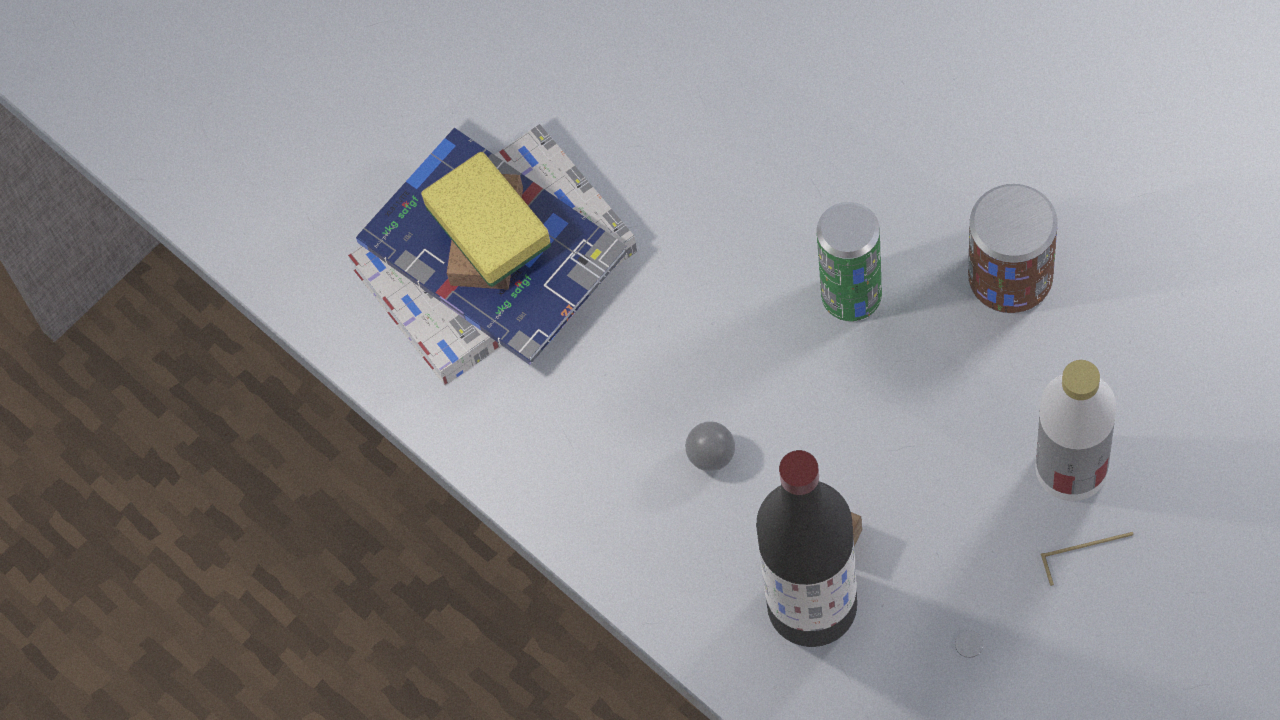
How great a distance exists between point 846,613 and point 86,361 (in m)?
1.46

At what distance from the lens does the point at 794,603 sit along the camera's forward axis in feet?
8.55

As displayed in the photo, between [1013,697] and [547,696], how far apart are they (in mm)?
1047

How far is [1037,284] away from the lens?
9.069 ft

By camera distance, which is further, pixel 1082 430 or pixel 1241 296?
pixel 1241 296

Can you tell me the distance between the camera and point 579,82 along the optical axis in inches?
115.66

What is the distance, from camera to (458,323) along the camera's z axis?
281.3 cm

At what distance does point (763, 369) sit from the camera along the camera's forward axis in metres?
2.81

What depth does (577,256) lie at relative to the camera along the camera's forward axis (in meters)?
2.82

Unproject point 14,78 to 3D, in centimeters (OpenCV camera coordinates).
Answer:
(-57.9, -26.1, 298.9)

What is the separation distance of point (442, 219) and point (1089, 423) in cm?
58.8

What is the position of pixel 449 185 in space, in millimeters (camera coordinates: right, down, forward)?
(-165, -151, 2793)

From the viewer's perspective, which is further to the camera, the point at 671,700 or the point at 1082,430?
the point at 671,700

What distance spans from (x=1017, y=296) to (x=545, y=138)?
1.465 ft

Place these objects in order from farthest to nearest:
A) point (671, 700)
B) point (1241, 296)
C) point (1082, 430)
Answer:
point (671, 700)
point (1241, 296)
point (1082, 430)

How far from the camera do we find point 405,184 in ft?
9.38

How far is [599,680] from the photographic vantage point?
3.62 m
